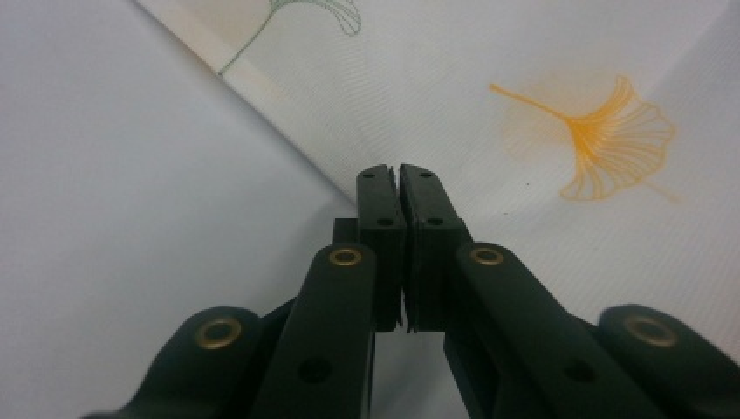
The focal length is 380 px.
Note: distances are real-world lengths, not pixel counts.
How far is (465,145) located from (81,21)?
15.3 cm

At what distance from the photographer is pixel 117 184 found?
0.117 meters

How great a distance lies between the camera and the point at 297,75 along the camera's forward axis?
0.439ft

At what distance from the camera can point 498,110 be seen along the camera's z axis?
0.454ft

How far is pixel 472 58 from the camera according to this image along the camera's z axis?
14.8cm

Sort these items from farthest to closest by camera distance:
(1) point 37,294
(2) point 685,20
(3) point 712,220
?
(2) point 685,20 → (3) point 712,220 → (1) point 37,294

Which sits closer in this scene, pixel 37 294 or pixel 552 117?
pixel 37 294

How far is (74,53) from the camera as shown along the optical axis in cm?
13.9

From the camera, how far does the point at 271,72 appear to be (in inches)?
5.27

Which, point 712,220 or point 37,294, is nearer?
point 37,294

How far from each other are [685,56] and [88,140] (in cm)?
22.8

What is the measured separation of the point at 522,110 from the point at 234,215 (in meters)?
0.107

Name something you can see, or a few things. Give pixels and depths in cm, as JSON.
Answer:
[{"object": "orange ginkgo leaf", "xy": [602, 131], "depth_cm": 13.7}]

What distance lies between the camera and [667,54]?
0.508 feet

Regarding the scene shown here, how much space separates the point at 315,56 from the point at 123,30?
0.076m

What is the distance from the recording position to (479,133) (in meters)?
0.129

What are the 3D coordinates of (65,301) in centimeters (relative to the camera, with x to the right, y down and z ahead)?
(-8.3, 2.5, 10.2)

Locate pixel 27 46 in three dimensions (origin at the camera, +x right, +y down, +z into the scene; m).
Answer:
(-0.126, -0.060, 0.139)
